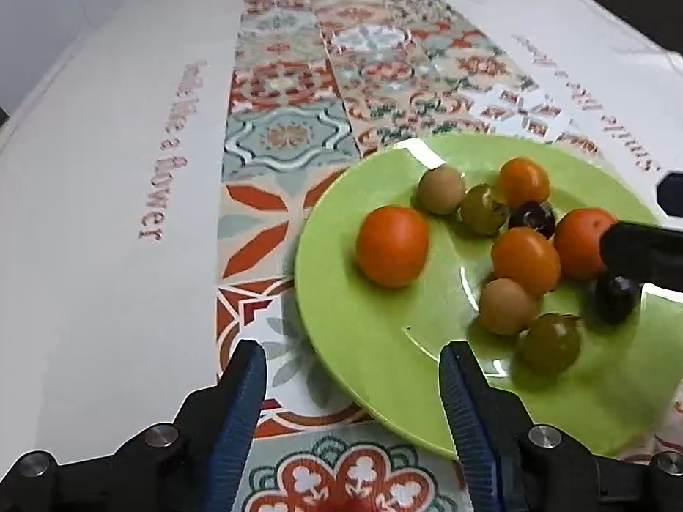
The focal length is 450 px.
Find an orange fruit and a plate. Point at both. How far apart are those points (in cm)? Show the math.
Orange fruit: at (392, 246), depth ≈ 21.0 cm
Plate: at (379, 339), depth ≈ 20.0 cm
Offset in the image plane ≈ 4.2 cm
Depth offset = 21.0 - 20.0 = 1.0 cm
Total distance = sqrt(offset in the image plane^2 + depth offset^2) = sqrt(4.2^2 + 1.0^2) = 4.3 cm
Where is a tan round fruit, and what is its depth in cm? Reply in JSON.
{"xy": [510, 309], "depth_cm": 19.2}
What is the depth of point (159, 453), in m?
0.072
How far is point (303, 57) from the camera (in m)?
0.441
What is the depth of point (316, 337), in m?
0.192
